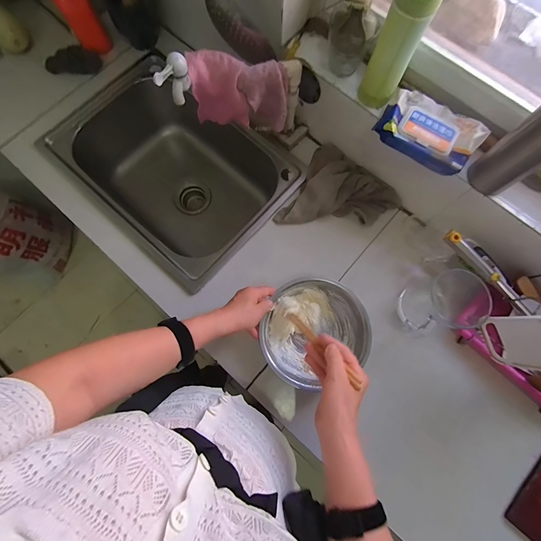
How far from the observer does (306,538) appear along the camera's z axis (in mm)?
321

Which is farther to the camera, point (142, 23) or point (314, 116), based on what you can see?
point (142, 23)

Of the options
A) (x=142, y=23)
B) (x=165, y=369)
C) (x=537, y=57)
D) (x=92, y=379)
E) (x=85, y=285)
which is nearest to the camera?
(x=92, y=379)

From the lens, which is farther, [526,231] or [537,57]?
[537,57]

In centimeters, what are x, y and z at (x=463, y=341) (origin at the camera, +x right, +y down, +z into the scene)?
(39.6, 14.6, 59.5)

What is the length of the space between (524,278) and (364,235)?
307mm

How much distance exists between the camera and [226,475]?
30.0 centimetres

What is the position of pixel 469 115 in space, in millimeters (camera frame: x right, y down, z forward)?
(351, -273, 512)

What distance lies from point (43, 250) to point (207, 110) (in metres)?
1.137

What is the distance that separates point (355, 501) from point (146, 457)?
0.237 m

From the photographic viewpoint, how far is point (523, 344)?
17.63 inches

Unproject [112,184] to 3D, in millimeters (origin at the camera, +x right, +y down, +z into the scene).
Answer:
(-477, -261, 877)

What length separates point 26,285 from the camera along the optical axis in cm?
133.6

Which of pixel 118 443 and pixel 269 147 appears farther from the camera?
pixel 269 147

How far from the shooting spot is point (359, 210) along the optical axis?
650 mm

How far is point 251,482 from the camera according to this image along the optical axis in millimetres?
314

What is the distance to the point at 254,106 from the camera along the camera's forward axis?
0.575 meters

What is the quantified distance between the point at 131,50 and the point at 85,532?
101.2 cm

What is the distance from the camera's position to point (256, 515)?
26.0cm

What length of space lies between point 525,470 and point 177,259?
810 millimetres

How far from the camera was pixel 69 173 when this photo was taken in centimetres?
73.1

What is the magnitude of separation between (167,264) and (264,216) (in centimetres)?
24.0

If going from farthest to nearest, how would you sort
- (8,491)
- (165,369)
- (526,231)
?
(526,231) > (165,369) > (8,491)
